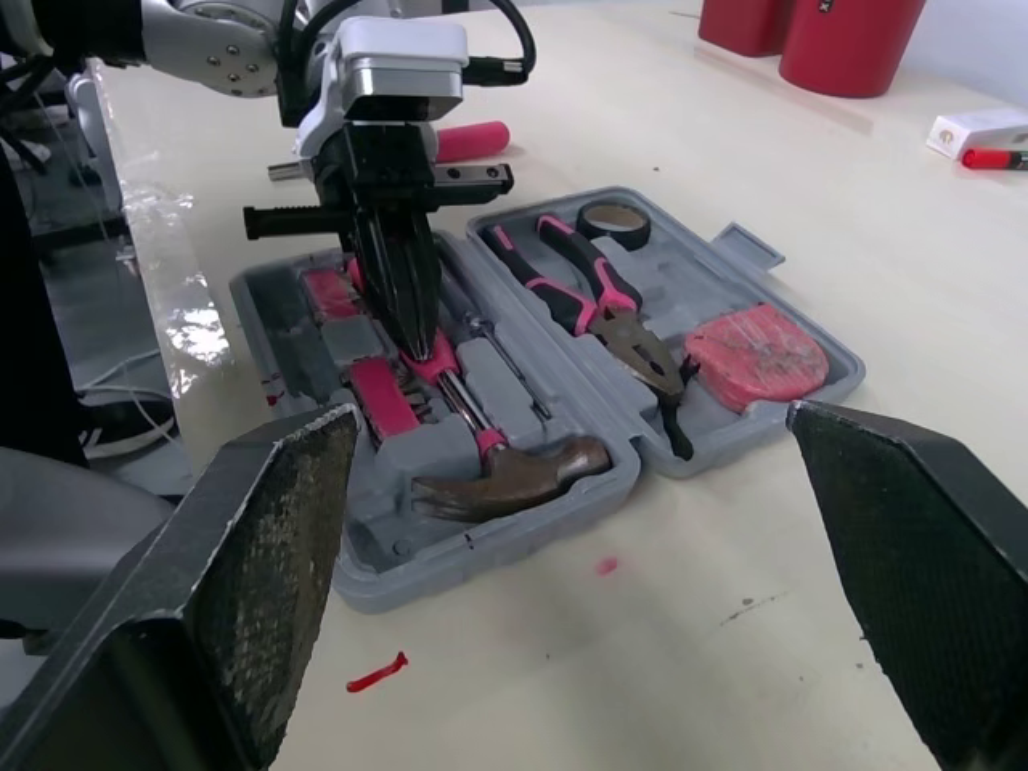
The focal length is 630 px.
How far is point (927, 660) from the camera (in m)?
0.069
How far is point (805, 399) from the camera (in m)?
0.270
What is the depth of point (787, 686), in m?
0.205
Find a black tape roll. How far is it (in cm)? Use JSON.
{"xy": [619, 220], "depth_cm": 37.3}
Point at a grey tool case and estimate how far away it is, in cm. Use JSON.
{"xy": [402, 554], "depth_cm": 22.1}
